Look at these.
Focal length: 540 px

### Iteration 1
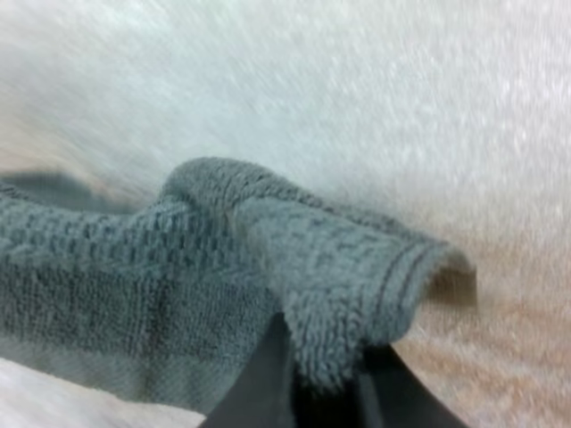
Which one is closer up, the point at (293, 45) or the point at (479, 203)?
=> The point at (479, 203)
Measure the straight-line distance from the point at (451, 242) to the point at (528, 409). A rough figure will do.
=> 0.11 meters
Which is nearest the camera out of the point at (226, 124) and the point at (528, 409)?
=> The point at (528, 409)
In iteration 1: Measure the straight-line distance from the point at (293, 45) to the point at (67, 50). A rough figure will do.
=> 0.20 meters

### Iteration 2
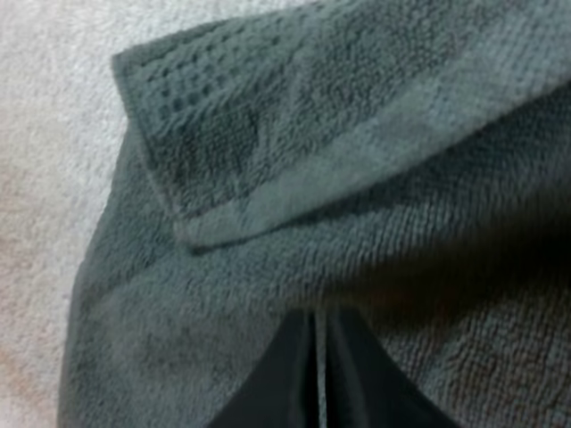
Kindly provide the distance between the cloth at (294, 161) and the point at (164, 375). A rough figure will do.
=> 0.10 meters
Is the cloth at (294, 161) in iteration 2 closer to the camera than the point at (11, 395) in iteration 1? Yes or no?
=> Yes
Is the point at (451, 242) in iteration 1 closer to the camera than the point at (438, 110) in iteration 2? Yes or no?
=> No

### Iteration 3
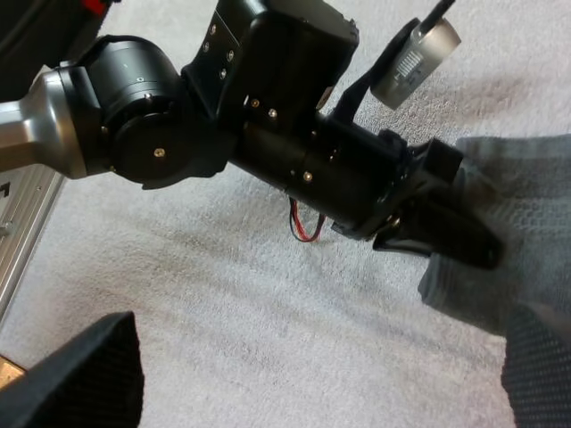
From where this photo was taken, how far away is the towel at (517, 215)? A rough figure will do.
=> 0.39 meters
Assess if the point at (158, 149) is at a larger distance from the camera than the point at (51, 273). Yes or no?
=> No
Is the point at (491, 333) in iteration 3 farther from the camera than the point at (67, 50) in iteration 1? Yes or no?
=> No
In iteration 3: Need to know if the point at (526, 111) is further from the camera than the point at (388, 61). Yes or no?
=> Yes
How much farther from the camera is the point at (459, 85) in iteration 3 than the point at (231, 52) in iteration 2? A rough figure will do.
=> 0.28 meters
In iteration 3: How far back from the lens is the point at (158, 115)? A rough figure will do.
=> 0.28 meters
